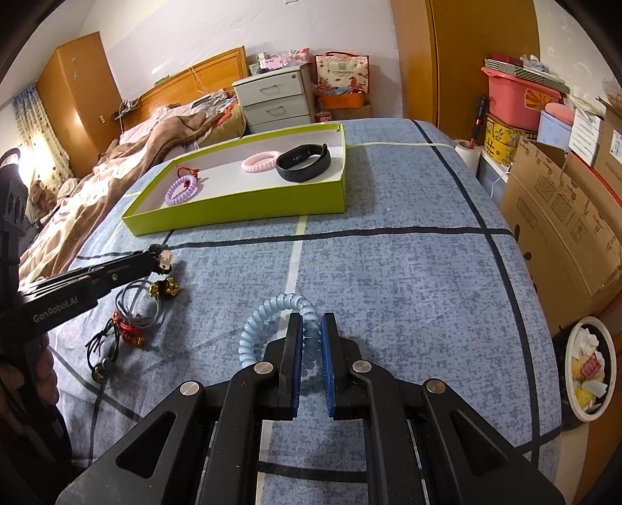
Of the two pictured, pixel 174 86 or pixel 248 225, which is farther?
pixel 174 86

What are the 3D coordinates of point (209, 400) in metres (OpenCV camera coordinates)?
(-0.031, 0.043, 0.061)

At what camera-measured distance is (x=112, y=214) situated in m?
0.34

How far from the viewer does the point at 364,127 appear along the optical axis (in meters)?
0.32

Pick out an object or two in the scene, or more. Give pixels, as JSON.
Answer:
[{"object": "blue coil bracelet", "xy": [268, 322]}]

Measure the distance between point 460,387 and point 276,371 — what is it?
9.8cm

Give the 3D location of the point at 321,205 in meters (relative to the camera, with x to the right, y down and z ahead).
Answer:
(0.010, -0.047, 0.196)

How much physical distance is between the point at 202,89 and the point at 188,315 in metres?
1.92

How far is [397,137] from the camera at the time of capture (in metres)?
0.28

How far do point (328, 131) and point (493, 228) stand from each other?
0.23m

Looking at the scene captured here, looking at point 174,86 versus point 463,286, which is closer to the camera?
point 463,286

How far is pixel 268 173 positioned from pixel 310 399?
0.796 feet

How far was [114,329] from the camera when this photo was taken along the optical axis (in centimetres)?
15.4

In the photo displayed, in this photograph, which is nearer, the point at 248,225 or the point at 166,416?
the point at 166,416

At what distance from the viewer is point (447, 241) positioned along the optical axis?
0.16 m

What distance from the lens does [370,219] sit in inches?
7.37

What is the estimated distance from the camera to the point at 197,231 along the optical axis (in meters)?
0.22

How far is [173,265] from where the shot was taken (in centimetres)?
19.7
